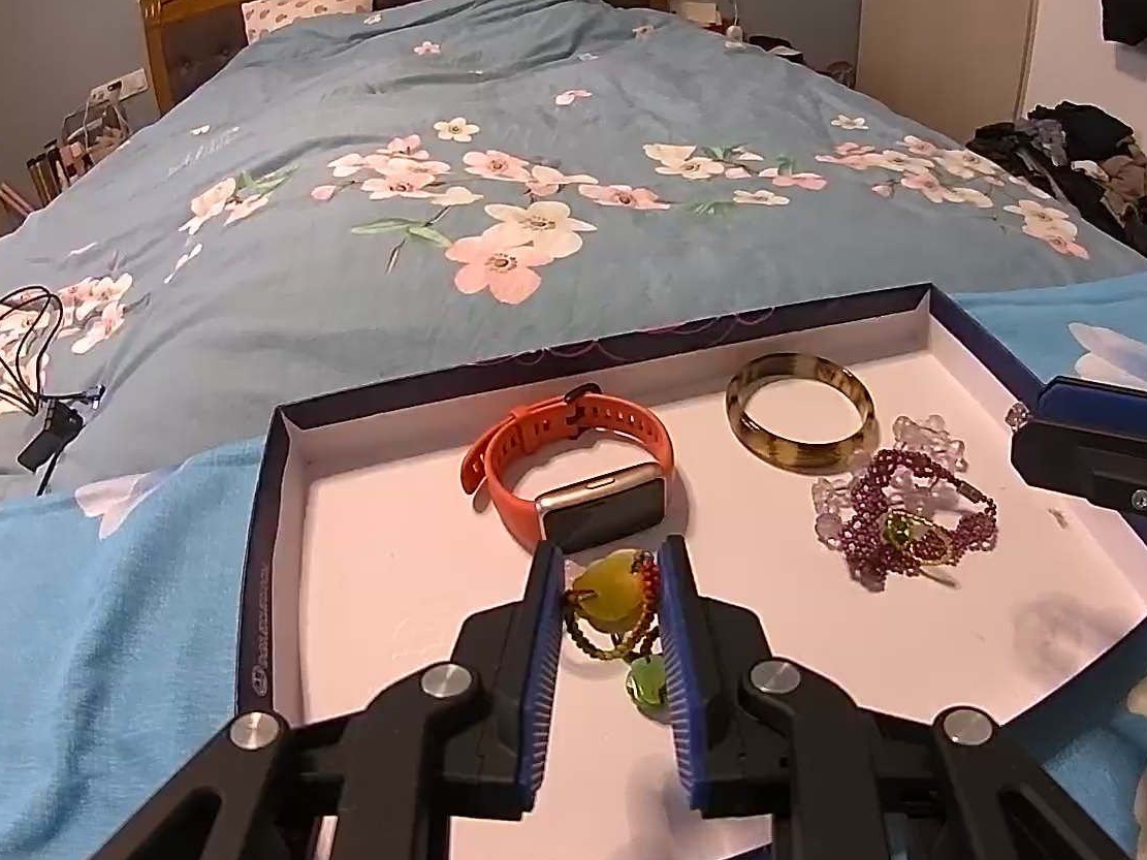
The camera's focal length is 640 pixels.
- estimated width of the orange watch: 6.7 centimeters
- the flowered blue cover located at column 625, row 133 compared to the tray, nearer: the tray
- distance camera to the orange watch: 20.0 centimeters
